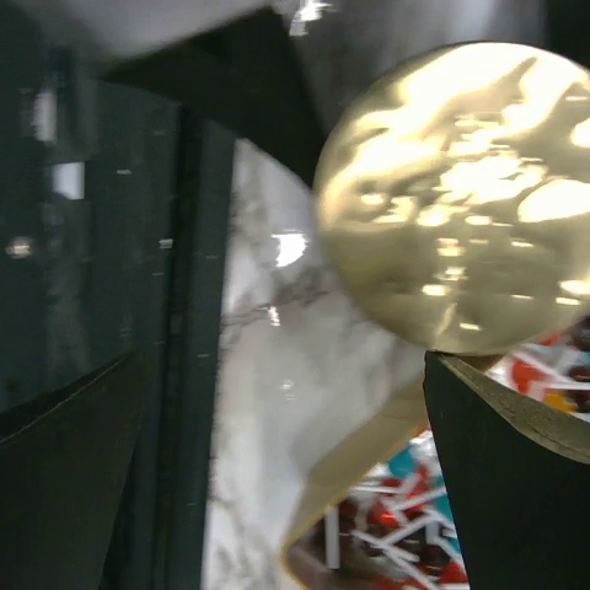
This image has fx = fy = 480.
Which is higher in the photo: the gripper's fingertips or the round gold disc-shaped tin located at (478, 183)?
the round gold disc-shaped tin located at (478, 183)
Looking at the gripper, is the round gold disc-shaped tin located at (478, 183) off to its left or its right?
right
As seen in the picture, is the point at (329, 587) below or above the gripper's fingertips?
below
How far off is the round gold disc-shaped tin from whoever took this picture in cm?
12.4
